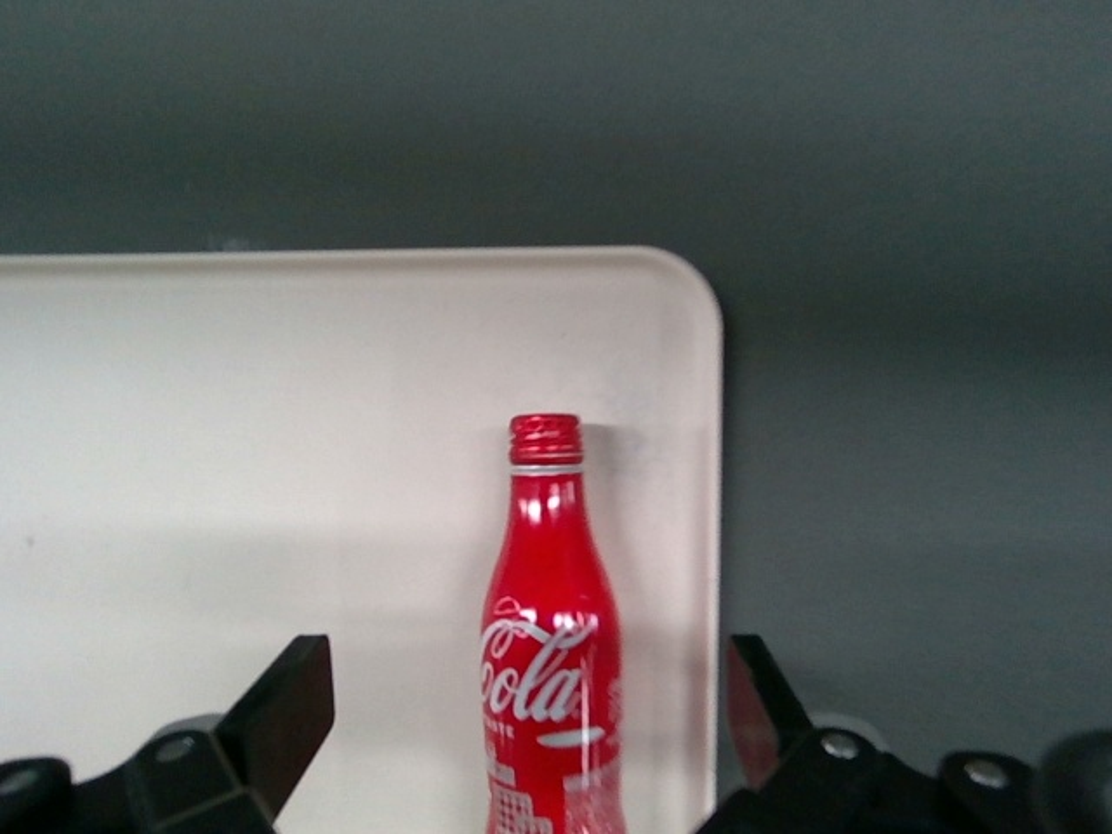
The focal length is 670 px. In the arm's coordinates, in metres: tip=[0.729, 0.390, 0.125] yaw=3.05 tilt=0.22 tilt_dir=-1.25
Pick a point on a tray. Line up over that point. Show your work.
Tray: pixel (263, 435)
Going straight down, the gripper lands at: (561, 581)
Gap right in the picture ≈ -0.141 m
Gap up in the picture ≈ 0.058 m
Picture right, in the arm's axes = (cos(yaw), sin(yaw)) = (cos(3.05), sin(3.05)) = (-0.996, 0.091)
Picture up, in the arm's axes = (-sin(yaw), cos(yaw)) = (-0.091, -0.996)
Move = gap right × picture right + gap up × picture up = -0.141 × (-0.996, 0.091) + 0.058 × (-0.091, -0.996) = (0.135, -0.071) m
New position = tip + move = (0.729, 0.390) + (0.135, -0.071) = (0.864, 0.319) m
Distance to move = √(0.135² + (-0.071)²) = 0.153 m
Lined up before moving (within 0.02 m)? 0.153 ≥ 0.02, so no
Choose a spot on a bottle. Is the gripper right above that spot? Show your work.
Bottle: pixel (548, 626)
Going straight down, the gripper lands at: (561, 581)
Gap right in the picture ≈ -0.005 m
Gap up in the picture ≈ -0.014 m
Picture right, in the arm's axes = (cos(yaw), sin(yaw)) = (cos(3.05), sin(3.05)) = (-0.996, 0.091)
Picture up, in the arm's axes = (-sin(yaw), cos(yaw)) = (-0.091, -0.996)
Move = gap right × picture right + gap up × picture up = -0.005 × (-0.996, 0.091) + (-0.014) × (-0.091, -0.996) = (0.006, 0.013) m
New position = tip + move = (0.729, 0.390) + (0.006, 0.013) = (0.735, 0.403) m
Distance to move = √(0.006² + 0.013²) = 0.014 m
Lined up (within 0.02 m)? 0.014 < 0.02, so yes
